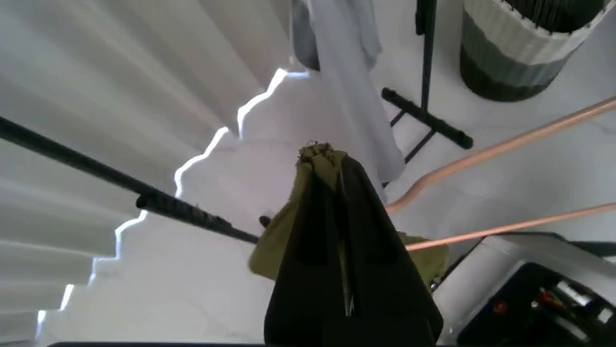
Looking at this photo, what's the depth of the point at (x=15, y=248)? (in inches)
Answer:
43.4
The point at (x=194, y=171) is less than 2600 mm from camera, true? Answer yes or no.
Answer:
Yes
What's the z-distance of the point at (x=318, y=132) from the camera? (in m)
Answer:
1.324
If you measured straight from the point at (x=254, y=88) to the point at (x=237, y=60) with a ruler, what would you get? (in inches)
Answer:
7.2
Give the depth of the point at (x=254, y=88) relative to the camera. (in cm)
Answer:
142.3
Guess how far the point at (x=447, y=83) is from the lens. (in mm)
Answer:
1230
